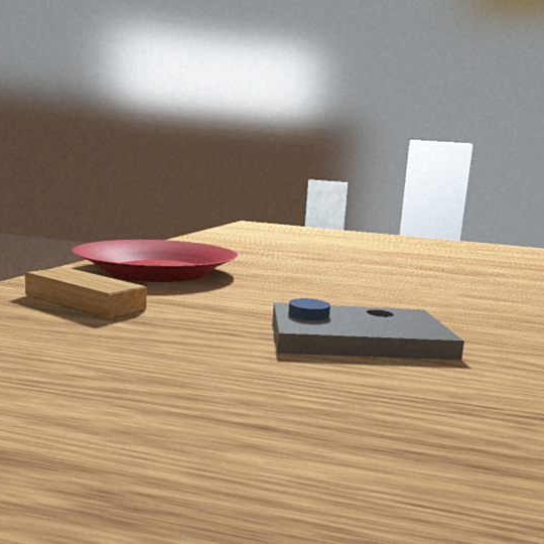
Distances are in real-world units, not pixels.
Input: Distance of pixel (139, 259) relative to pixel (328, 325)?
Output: 29.3 cm
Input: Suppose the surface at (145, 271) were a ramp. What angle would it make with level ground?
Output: 32°
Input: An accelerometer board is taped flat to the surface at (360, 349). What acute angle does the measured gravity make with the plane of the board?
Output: 0°
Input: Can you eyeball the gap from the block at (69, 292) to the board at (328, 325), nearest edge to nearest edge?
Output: 9.2 cm
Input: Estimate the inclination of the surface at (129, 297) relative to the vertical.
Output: 0°
